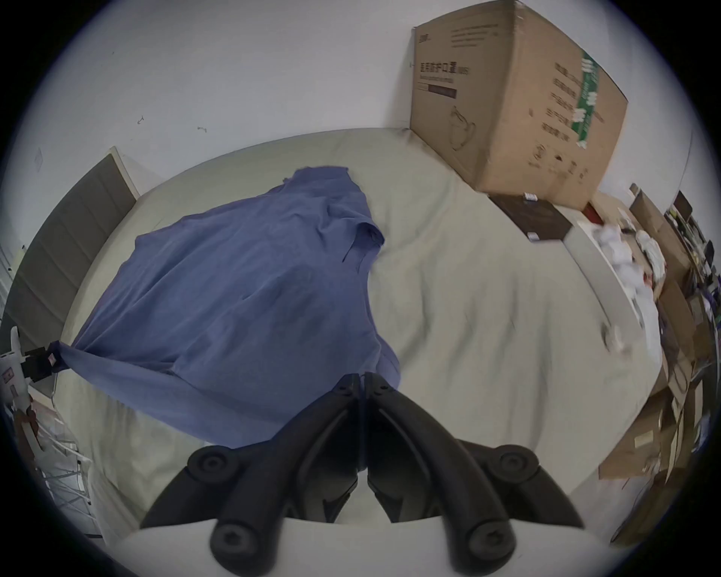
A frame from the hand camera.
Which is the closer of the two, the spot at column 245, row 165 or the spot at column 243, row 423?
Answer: spot at column 243, row 423
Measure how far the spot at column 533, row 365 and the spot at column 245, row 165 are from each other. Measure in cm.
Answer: 85.7
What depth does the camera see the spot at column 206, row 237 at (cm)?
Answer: 32.2
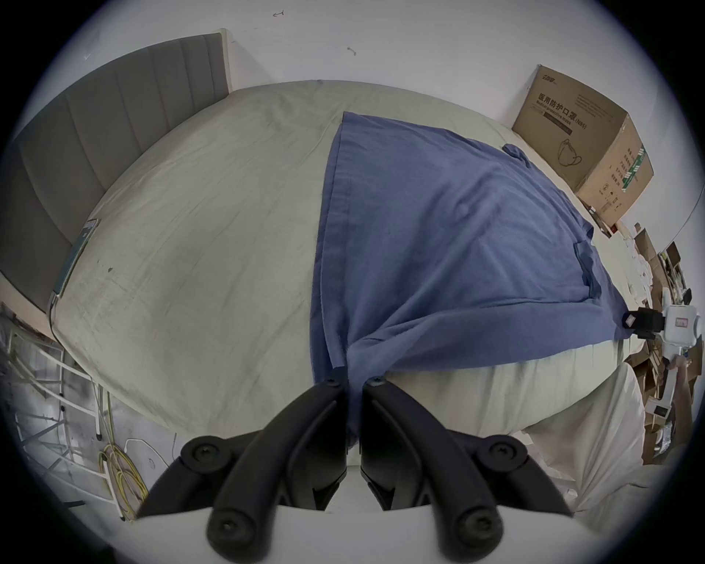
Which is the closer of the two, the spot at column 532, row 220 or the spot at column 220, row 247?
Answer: spot at column 220, row 247
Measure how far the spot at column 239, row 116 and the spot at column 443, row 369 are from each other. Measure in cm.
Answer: 60.9
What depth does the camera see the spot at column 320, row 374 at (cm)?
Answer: 12.3
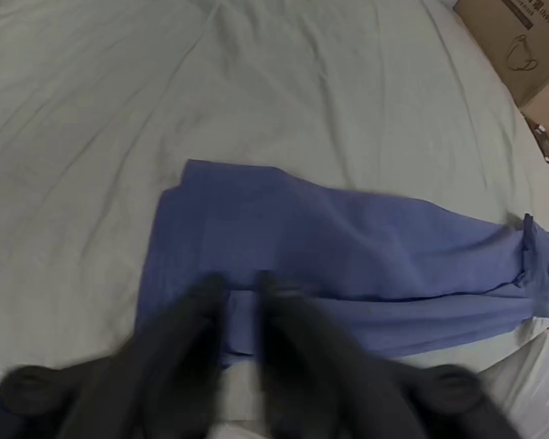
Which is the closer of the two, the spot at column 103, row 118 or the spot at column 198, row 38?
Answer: spot at column 103, row 118
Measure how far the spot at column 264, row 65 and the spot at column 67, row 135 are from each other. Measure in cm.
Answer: 22.3
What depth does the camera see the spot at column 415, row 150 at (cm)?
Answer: 33.4
